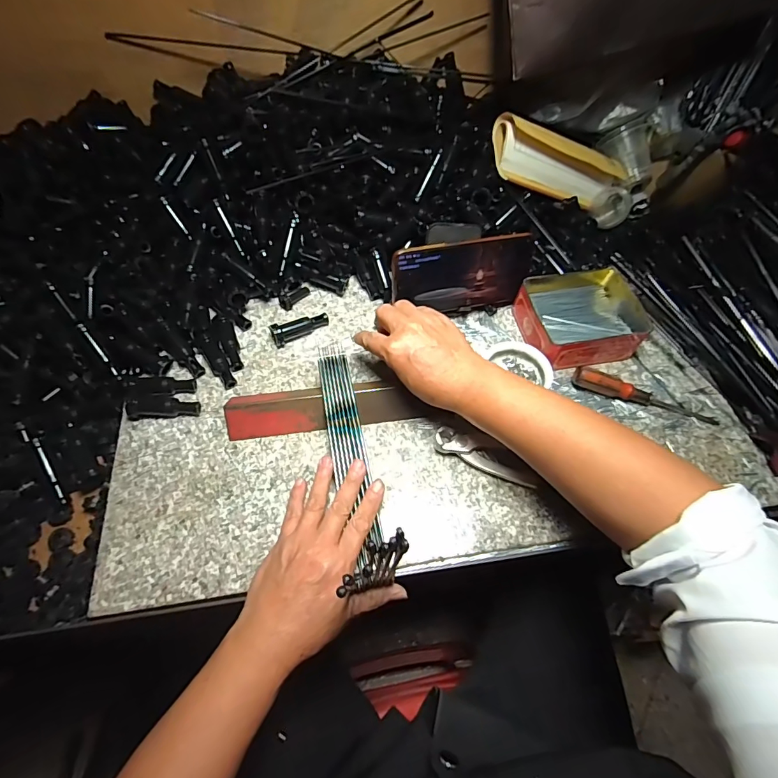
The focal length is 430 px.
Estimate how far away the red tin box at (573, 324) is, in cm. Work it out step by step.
Edge pixels: (514, 318), (649, 319)
True size ~ 15.3 cm
Apparent size = sqrt((649 - 514)**2 + (319 - 318)**2) = 135 px
Depth = focal length * true size / apparent size = 430 * 15.3 / 135 = 48.7 cm
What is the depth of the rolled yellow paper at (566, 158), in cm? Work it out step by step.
Edge pixels: (493, 123), (626, 181)
True size ~ 19.0 cm
Apparent size = sqrt((626 - 493)**2 + (181 - 123)**2) = 145 px
Depth = focal length * true size / apparent size = 430 * 19.0 / 145 = 56.3 cm
